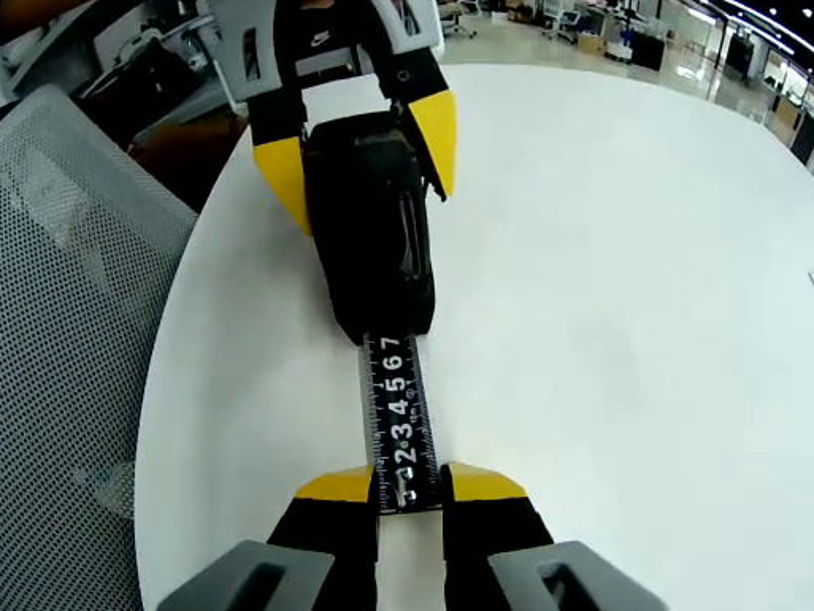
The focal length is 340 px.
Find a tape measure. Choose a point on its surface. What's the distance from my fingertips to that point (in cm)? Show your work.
Where the fingertips would meet: at (413, 465), depth ≈ 12.5 cm
Tape measure: at (400, 443), depth ≈ 12.2 cm
Forward = object depth − fingertip depth = 12.2 − 12.5 = -0.3 cm
Right of the fingertips ≈ -0.5 cm
Down from the fingertips ≈ -1.1 cm
Total distance = √(forward² + right² + down²) = √((-0.3)² + (-0.5)² + (-1.1)²) = 1.2 cm
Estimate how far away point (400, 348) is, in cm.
14.4
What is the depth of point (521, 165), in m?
0.23
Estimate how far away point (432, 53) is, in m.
0.11
